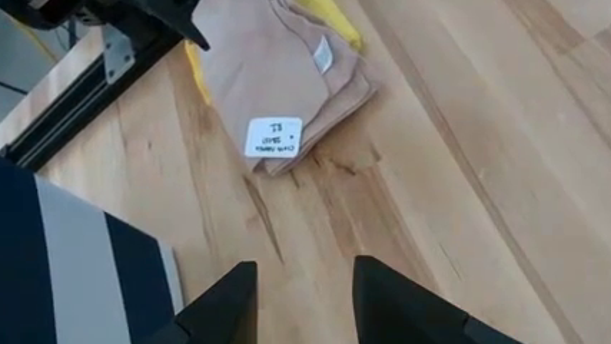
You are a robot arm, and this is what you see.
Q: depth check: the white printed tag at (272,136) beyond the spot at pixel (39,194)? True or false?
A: True
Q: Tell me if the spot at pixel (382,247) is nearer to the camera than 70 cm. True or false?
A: True
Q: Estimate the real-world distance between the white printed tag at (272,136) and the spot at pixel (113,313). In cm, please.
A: Best guess: 18.6 cm.
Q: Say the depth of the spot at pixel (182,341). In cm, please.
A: Its depth is about 6.2 cm.
